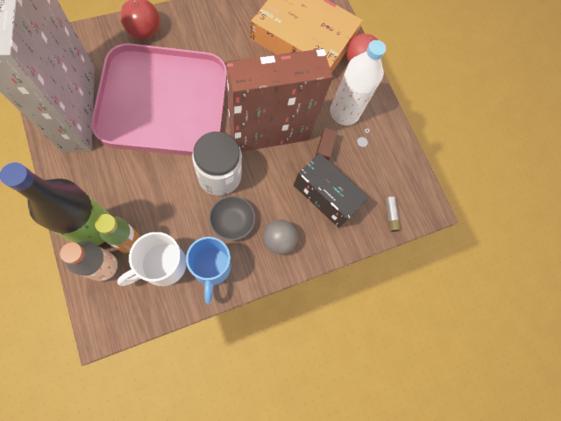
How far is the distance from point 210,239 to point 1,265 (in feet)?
3.653

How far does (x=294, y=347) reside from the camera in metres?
1.402

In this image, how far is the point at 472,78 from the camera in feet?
5.938

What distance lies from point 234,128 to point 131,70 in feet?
1.019

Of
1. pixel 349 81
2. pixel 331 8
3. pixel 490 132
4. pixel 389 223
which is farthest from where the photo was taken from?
pixel 490 132

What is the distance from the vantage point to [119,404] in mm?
1295

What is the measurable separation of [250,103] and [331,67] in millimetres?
297

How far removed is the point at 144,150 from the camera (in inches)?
31.61

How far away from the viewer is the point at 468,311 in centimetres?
150.4

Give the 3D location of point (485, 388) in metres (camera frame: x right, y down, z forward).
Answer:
(0.744, 0.648, 1.431)

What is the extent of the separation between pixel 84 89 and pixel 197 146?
0.925 feet

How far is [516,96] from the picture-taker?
1.807m

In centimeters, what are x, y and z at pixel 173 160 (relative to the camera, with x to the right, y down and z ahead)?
(-22.0, -10.2, 80.8)

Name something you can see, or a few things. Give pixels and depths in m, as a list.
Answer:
- mug (155,260): 0.745 m
- ball (280,237): 0.719 m
- bottle (90,260): 0.616 m

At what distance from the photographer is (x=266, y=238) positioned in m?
0.733

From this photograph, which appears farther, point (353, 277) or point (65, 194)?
point (353, 277)

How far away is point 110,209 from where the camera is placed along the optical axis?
2.518 feet

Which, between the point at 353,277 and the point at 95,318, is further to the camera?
the point at 353,277
